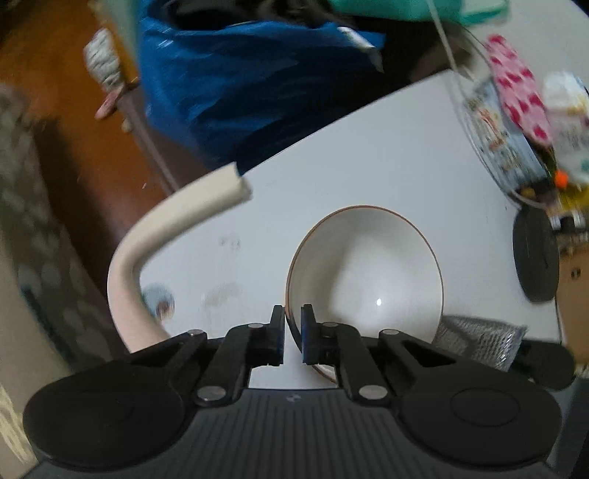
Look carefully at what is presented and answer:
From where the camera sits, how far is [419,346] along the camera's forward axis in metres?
0.081

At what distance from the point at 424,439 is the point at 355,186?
229 millimetres

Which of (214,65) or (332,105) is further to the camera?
(332,105)

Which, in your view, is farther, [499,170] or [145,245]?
[499,170]

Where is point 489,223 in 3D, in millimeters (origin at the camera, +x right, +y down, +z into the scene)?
(269, -29, 302)

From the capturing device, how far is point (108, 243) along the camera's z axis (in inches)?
31.51

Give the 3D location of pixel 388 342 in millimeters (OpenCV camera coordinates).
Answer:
(32, 33, 84)

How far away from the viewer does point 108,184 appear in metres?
0.843

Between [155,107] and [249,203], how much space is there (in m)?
0.320

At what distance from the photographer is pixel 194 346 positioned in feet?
0.268

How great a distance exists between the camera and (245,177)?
219 mm

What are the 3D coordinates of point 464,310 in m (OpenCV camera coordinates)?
(0.193, 0.073, 0.258)

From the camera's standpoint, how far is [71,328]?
41.1 centimetres

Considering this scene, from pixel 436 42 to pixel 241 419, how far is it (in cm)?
57.5

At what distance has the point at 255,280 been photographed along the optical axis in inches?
8.04

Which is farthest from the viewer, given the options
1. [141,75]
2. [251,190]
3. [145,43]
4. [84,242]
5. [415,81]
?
[84,242]

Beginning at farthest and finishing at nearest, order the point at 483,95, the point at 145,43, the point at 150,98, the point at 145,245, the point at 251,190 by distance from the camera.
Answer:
the point at 150,98, the point at 483,95, the point at 145,43, the point at 251,190, the point at 145,245

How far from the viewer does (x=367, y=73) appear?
376 mm

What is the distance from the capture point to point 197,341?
0.085 metres

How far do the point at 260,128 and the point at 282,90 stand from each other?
0.221 ft

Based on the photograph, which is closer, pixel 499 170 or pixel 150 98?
pixel 499 170

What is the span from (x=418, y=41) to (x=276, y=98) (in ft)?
1.044

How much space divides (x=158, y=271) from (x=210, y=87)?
243 millimetres
